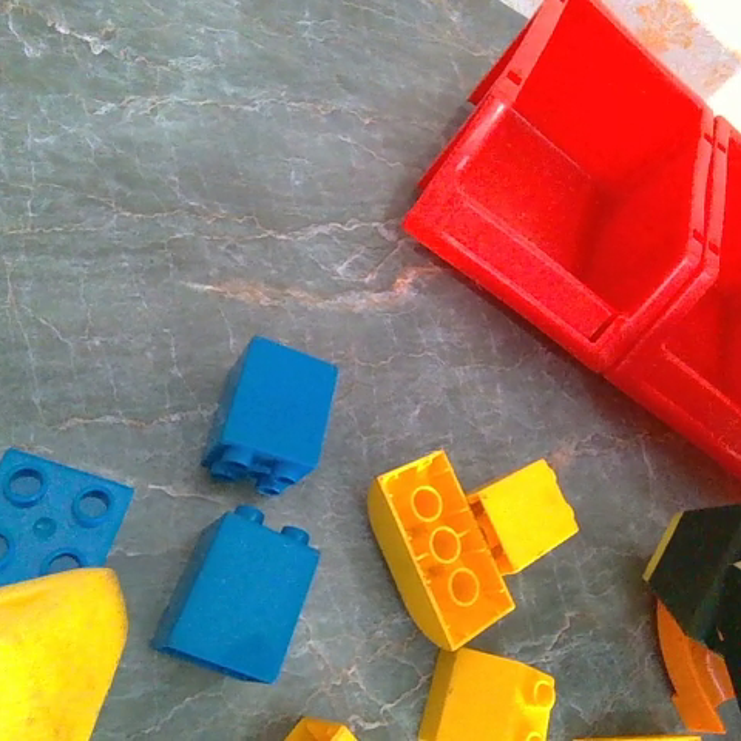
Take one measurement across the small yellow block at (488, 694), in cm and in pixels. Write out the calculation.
Actual size ≈ 4.3 cm
Endpoints: (429, 694), (554, 694)
Size in pixels = 554 - 429 = 125 px
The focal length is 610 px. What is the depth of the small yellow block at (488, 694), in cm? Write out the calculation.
Distance from the camera = focal length × actual size / size in pixels = 610 × 4.3 / 125 = 21.0 cm
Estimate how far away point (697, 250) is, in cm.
27.6
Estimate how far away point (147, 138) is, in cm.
24.8
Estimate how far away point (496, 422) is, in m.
0.28
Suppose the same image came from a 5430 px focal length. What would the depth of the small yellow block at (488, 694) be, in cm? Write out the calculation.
Distance from the camera = focal length × actual size / size in pixels = 5430 × 4.3 / 125 = 186.8 cm
